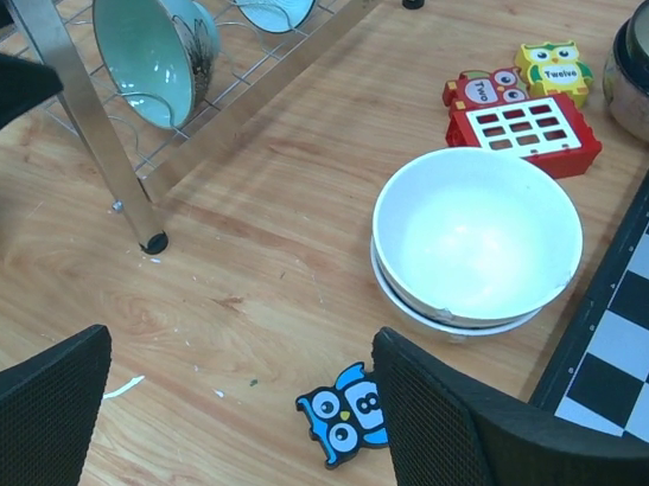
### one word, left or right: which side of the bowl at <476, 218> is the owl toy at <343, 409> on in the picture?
left

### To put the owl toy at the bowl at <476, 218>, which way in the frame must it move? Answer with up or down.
up

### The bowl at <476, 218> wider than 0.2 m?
No

